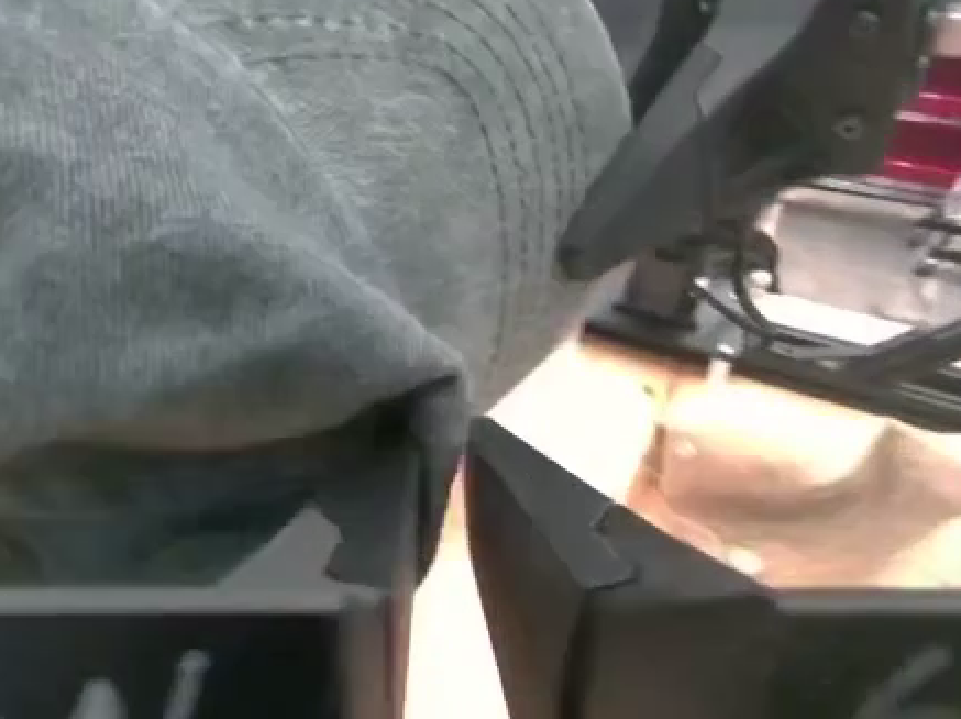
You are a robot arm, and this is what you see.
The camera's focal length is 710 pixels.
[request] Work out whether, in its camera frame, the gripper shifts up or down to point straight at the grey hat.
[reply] up
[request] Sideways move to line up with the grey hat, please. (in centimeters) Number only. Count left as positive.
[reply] 3.8
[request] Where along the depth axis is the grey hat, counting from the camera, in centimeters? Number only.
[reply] 7.9
